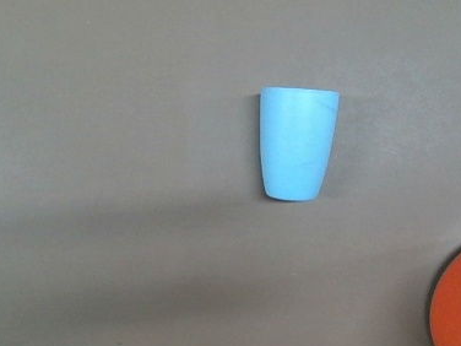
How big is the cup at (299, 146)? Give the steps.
Real size ≈ 10.7 cm
Edge pixels: (299, 88), (299, 201)
Apparent size = 201 - 88 = 113 px
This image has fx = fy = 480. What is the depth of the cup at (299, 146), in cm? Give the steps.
Distance from the camera = focal length · real size / apparent size = 480 · 10.7 / 113 = 45.5 cm
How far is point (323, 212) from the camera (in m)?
0.521
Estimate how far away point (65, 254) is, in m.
0.524
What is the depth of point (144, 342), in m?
0.541
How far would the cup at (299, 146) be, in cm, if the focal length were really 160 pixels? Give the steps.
Distance from the camera = focal length · real size / apparent size = 160 · 10.7 / 113 = 15.2 cm
